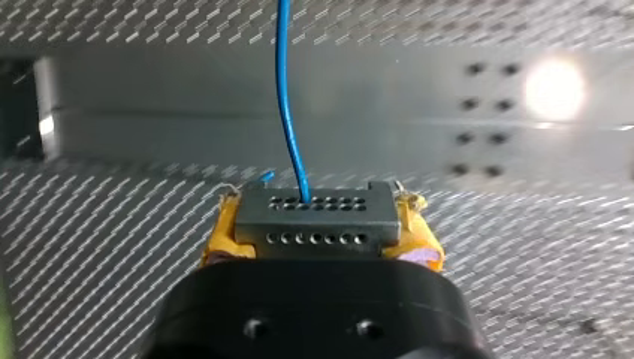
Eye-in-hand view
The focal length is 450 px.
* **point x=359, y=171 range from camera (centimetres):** 46.1
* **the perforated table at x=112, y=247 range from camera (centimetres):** 52.1
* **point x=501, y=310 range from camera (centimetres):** 48.3
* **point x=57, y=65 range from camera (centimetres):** 46.8
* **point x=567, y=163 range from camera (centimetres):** 43.2
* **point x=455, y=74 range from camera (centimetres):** 42.2
